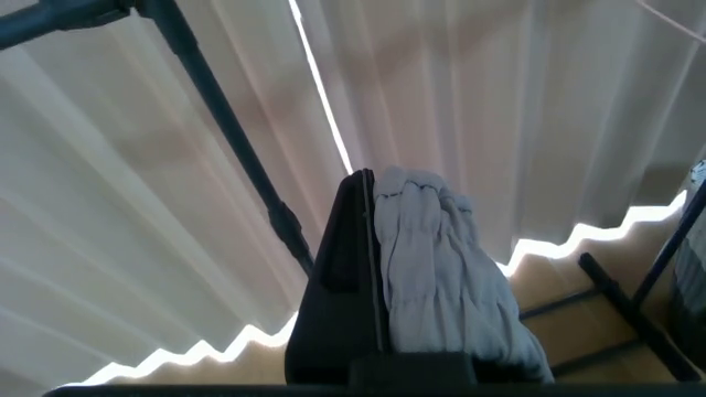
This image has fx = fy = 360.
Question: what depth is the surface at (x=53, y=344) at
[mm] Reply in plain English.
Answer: I'd say 1080 millimeters.

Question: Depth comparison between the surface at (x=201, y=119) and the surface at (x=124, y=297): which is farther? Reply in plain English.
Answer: The surface at (x=124, y=297) sits farther back.

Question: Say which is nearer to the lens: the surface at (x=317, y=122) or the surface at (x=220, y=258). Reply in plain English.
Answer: Closer: the surface at (x=317, y=122)

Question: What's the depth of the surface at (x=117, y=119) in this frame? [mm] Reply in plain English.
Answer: Roughly 617 millimeters.

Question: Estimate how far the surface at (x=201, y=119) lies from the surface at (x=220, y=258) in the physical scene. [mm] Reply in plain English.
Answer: Looks like 415 millimeters.

